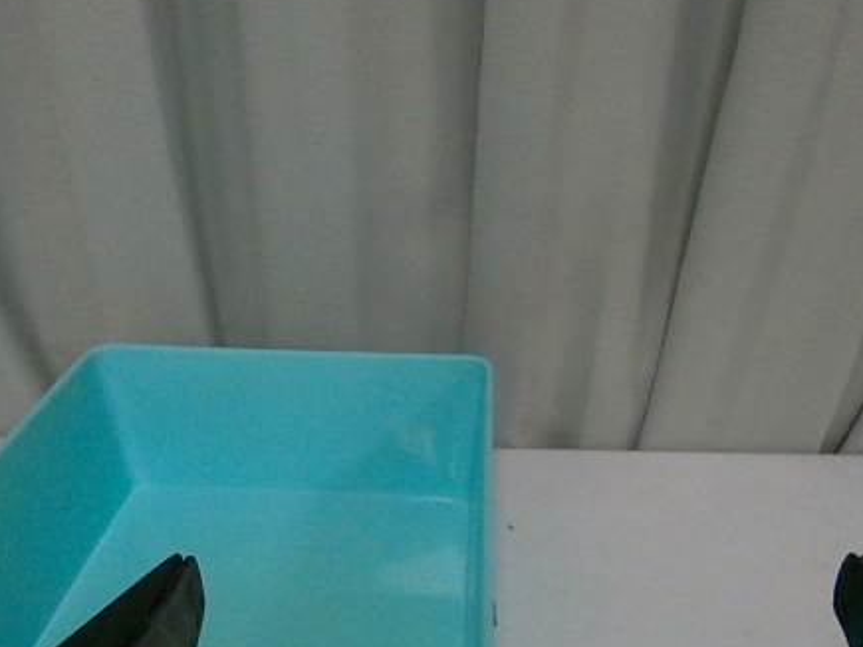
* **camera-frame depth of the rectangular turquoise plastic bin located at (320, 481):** 20 in
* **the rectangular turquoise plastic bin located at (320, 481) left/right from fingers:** 3 in to the left
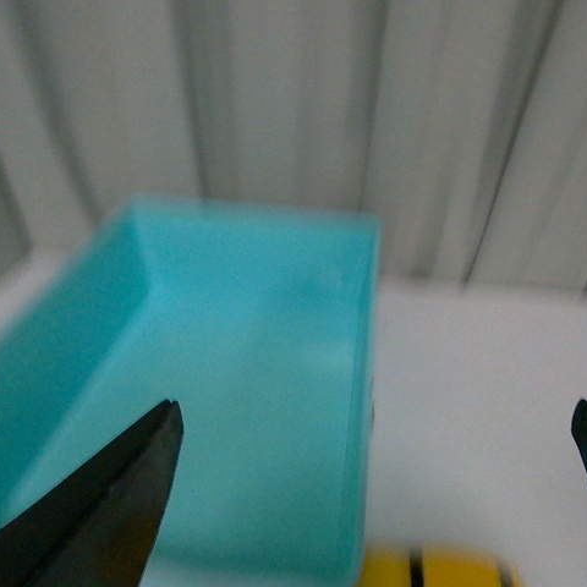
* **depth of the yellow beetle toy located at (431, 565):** 10 in
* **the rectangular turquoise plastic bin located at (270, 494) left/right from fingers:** 2 in to the left
